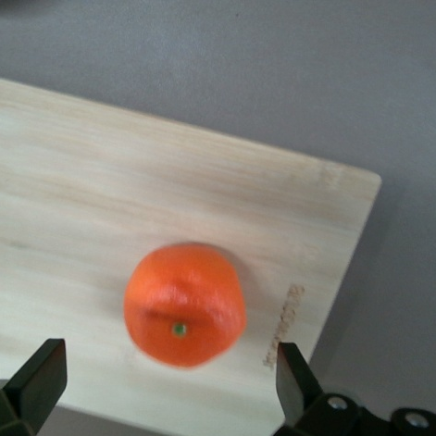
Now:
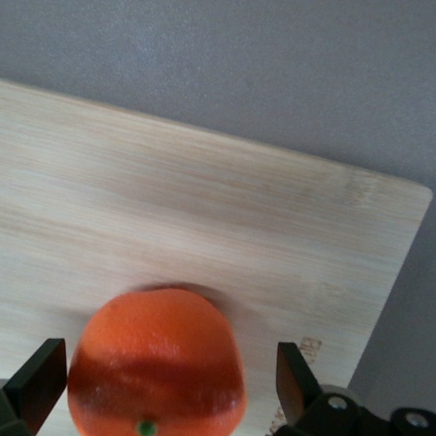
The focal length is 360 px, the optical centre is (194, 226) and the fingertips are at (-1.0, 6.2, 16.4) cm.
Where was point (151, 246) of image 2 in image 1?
[181, 216]
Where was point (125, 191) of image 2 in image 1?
[164, 176]
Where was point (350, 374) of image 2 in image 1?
[326, 314]
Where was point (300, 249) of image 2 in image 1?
[287, 218]
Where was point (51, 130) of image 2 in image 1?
[113, 133]
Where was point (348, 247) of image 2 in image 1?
[322, 217]
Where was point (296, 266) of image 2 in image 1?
[285, 231]
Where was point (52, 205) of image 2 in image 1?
[111, 186]
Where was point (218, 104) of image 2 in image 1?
[230, 114]
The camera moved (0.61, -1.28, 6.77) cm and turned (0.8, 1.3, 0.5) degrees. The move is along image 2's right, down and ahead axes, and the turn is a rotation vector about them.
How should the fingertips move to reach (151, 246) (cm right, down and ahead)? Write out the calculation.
Match in image 1: (181, 216)
Lens distortion: small
Corrected for the turn = (181, 216) rotated by (-0.8, -1.3, -0.5) degrees = (173, 221)
Parallax in y = 221 - 246 = -25 px
Pixels from centre = 221 - 226 = -5 px
Depth = (focal length * move down - pixels from centre * move ahead) / parallax = (360 * (-1.28) - (-5) * 6.77) / (-25) = (-460.8 - (-33.85)) / (-25) = -426.95 / (-25) = 17.1 cm
Right of the camera = (x - centre x) * depth / focal length = (151 - 194) * 17.1 / 360 = -2.0 cm
Down from the camera = (y - centre y) * depth / focal length = (246 - 226) * 17.1 / 360 = 0.9 cm
From the fingertips = (right, down, depth) - fingertips = (-2.0, 0.9, 17.1) - (-1.0, 6.2, 16.4) = (-1.0, -5.3, 0.7) cm
Between the fingers? no
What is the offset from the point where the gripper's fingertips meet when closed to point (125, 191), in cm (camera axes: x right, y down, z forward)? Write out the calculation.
Match in image 1: (164, 176)
Lens distortion: small
Corrected for the turn = (164, 176) rotated by (-0.8, -1.3, -0.5) degrees = (155, 181)
Parallax in x = 155 - 125 = 30 px
Pixels from centre = 155 - 194 = -39 px
Depth = (focal length * move right - pixels from centre * move ahead) / parallax = (360 * 0.61 - (-39) * 6.77) / 30 = (219.6 - (-264.03)) / 30 = 483.63 / 30 = 16.1 cm
Right of the camera = (x - centre x) * depth / focal length = (125 - 194) * 16.1 / 360 = -3.1 cm
Down from the camera = (y - centre y) * depth / focal length = (191 - 226) * 16.1 / 360 = -1.6 cm
From the fingertips = (right, down, depth) - fingertips = (-3.1, -1.6, 16.1) - (-1.0, 6.2, 16.4) = (-2.1, -7.8, -0.3) cm
Between the fingers? no
